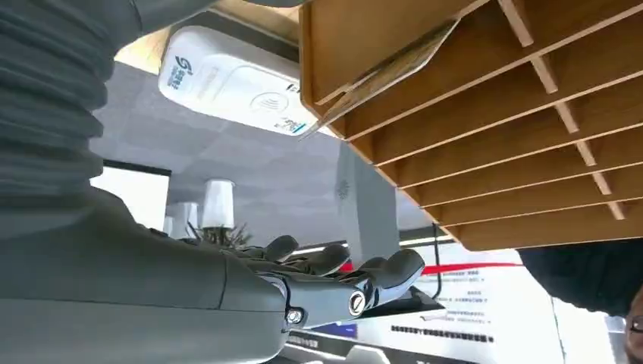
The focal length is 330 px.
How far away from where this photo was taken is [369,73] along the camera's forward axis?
148mm

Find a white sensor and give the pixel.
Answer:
[234,83]

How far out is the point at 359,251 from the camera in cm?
129.3

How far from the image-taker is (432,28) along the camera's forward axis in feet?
0.400

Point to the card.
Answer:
[380, 80]

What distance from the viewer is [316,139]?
2.116 m

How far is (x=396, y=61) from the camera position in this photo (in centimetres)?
13.2

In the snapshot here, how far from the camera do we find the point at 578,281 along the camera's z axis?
0.703 metres

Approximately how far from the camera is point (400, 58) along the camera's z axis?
130 millimetres
